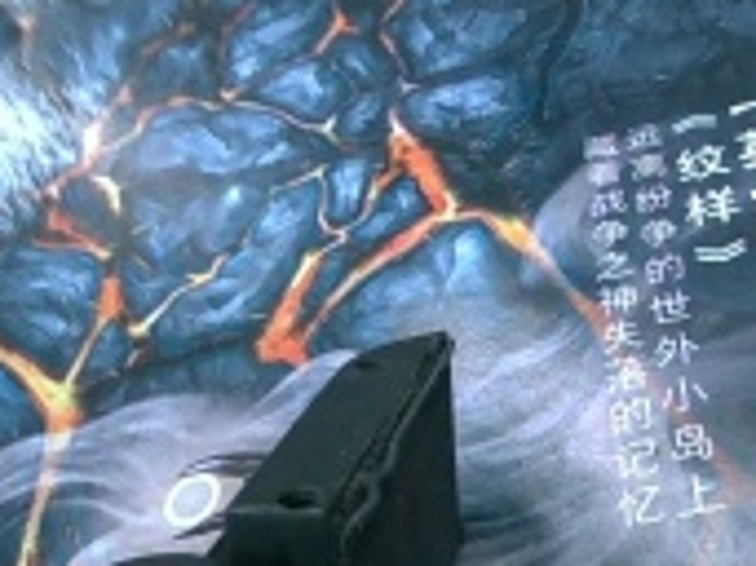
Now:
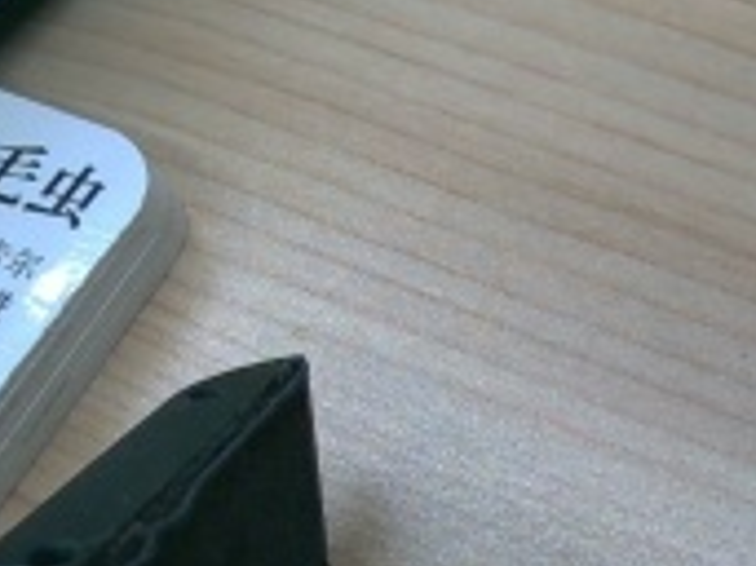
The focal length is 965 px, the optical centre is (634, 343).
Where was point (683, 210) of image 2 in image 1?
out of view
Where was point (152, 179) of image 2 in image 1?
out of view
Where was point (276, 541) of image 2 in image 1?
on the gripper
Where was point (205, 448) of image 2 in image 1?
on the gripper
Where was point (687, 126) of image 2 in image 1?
out of view
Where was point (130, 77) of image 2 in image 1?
out of view
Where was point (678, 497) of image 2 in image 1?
out of view
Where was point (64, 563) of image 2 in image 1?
on the gripper
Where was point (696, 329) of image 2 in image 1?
out of view
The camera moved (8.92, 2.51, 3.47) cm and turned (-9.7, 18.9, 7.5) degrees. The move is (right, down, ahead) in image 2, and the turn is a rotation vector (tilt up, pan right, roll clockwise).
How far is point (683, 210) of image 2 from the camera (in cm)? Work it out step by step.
Match in image 1: out of view, so can't triangulate
Depth ~ 12.0 cm
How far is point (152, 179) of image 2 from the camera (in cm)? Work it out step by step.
Match in image 1: out of view, so can't triangulate
Depth ~ 11.1 cm
